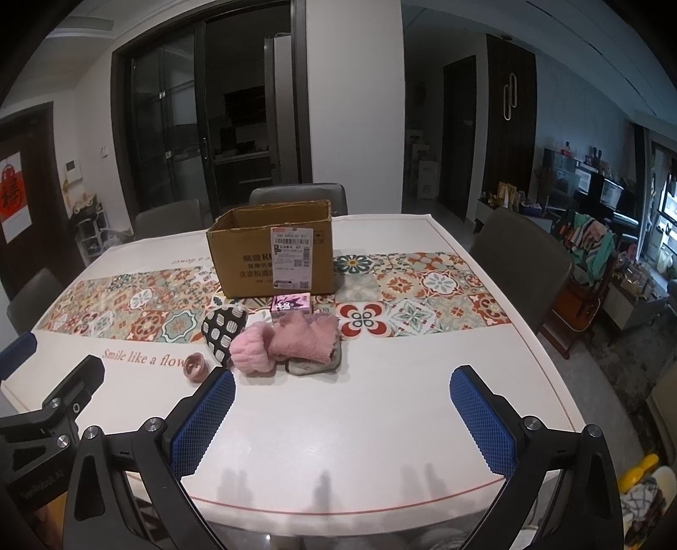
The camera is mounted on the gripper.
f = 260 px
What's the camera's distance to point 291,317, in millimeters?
388mm
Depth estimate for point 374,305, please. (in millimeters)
476mm
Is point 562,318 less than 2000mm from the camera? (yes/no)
yes
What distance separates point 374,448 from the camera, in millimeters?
262mm
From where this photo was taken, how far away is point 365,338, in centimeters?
41.0cm
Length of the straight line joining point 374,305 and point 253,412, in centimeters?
28.1cm
